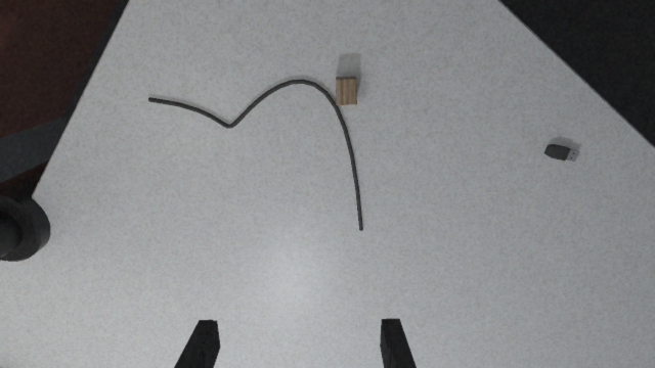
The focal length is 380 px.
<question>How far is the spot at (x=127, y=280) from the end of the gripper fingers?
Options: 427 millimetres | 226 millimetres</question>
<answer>427 millimetres</answer>
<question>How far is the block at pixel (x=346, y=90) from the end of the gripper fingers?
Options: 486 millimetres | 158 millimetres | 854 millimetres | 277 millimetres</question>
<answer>277 millimetres</answer>
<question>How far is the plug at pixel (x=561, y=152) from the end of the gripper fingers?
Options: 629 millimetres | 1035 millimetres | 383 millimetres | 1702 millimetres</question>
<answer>383 millimetres</answer>
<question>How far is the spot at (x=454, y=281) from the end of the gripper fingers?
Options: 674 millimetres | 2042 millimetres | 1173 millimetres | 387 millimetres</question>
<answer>387 millimetres</answer>
